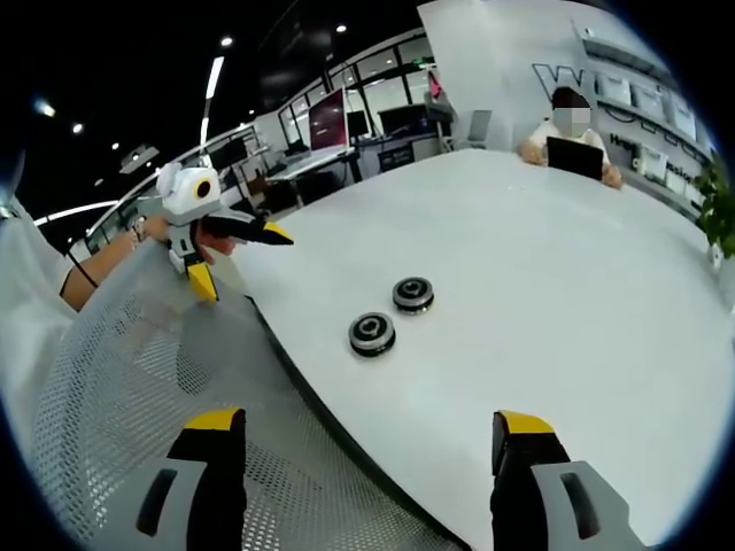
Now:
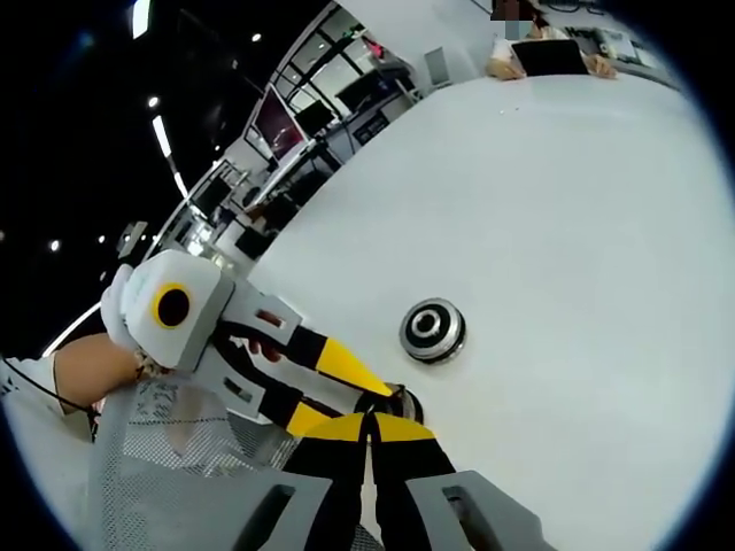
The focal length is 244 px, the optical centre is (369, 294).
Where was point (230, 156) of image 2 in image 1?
[258, 125]
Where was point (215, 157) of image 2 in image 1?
[245, 120]
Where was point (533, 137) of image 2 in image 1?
[521, 212]
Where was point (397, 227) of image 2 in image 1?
[401, 237]
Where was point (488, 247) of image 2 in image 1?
[459, 265]
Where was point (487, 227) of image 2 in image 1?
[462, 255]
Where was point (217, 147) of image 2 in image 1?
[253, 111]
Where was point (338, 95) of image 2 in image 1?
[380, 113]
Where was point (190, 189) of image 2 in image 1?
[208, 139]
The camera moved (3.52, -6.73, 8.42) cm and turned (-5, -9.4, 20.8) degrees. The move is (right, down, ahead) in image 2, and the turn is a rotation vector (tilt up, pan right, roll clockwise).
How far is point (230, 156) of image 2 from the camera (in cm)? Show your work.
Same point in image 1: (258, 125)
Lens distortion: too large to triangulate
Depth by eye ~ 387.6 cm
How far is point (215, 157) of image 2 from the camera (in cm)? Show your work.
Same point in image 1: (245, 120)
Lens distortion: too large to triangulate
Depth by eye ~ 372.3 cm
